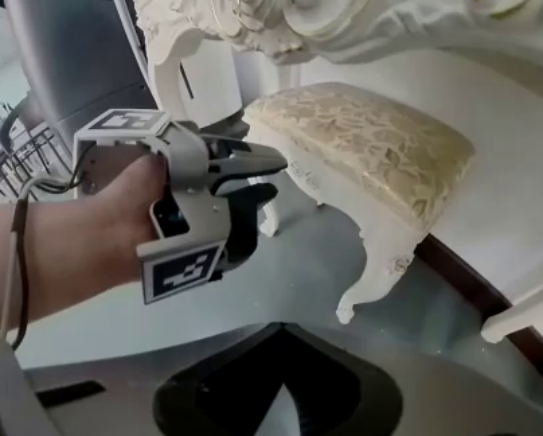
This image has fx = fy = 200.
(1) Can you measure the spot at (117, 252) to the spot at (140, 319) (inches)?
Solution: About 23.2 in, straight-line.
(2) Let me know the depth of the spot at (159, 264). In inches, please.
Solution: Somewhere near 3.8 in.
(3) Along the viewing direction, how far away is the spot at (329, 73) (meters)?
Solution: Looks like 0.496 m.
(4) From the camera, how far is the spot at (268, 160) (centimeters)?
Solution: 19.0 cm or so.
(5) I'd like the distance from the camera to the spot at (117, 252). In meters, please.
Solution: It's roughly 0.103 m from the lens.
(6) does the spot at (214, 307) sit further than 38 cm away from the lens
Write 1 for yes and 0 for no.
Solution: 1
